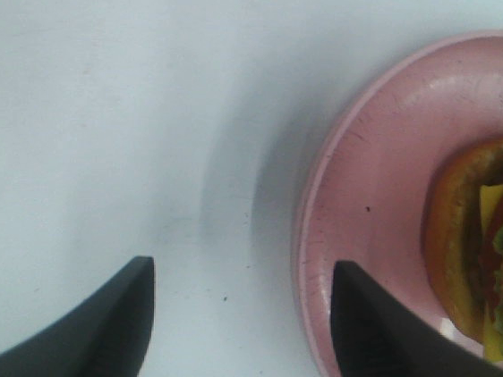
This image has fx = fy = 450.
Distance from the fingertips to the pink plate at pixel (x=365, y=182): 0.100 m.
To bring the tool in line with the burger at pixel (x=490, y=255), nudge it right.
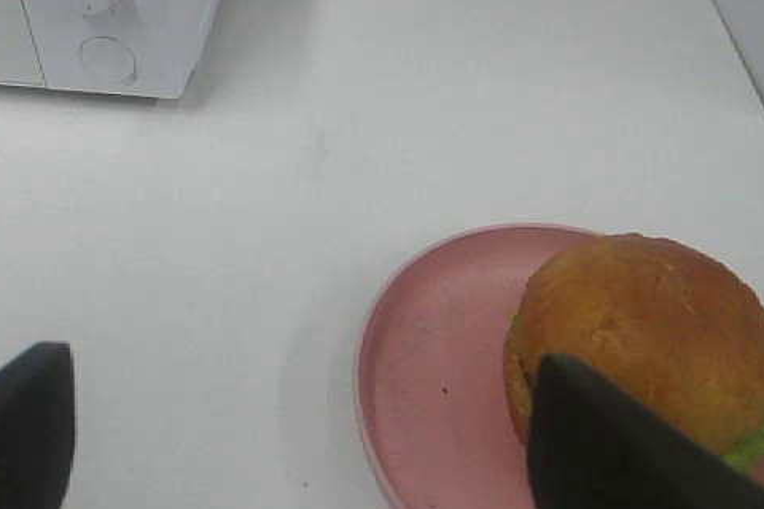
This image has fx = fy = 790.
Distance from the fingertips to the pink plate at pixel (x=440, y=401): 0.283 m.
To bring the tool in line with the burger, nudge it right.
